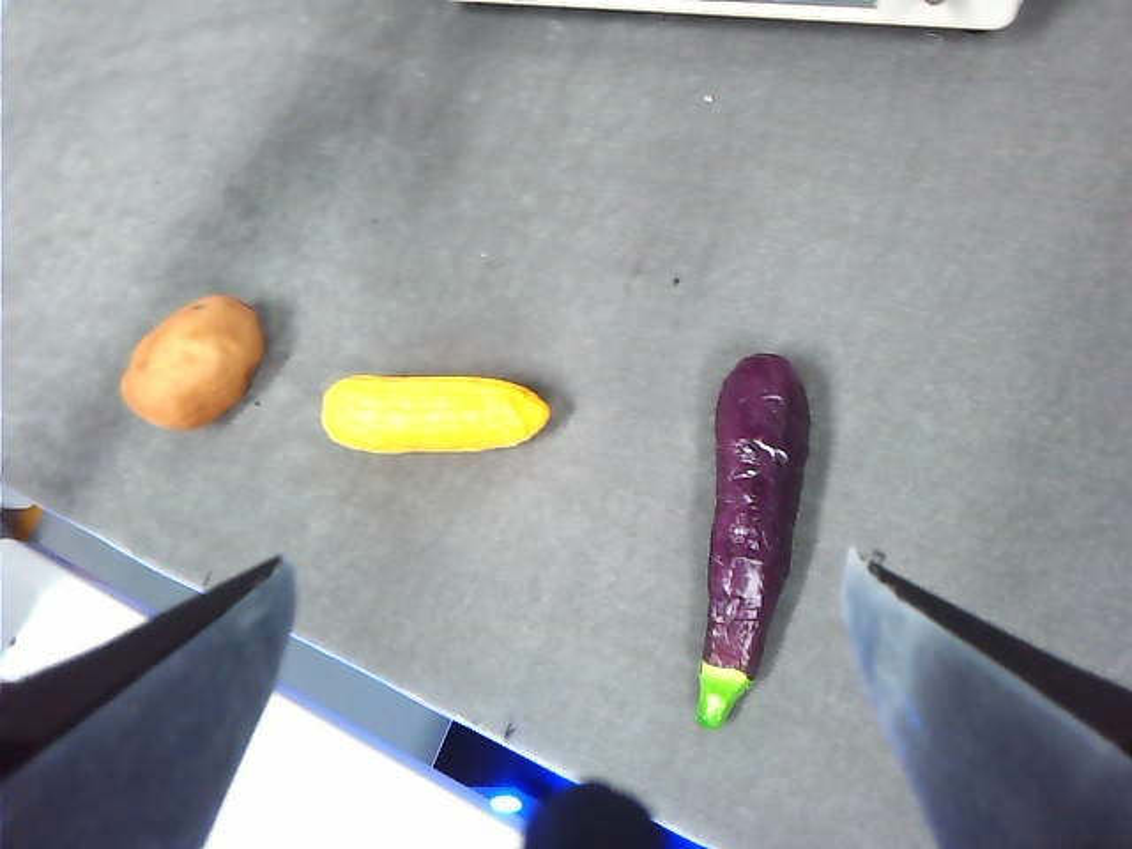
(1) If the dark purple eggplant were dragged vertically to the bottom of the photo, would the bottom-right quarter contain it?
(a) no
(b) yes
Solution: (b)
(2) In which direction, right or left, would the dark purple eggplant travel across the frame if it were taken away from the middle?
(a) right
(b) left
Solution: (a)
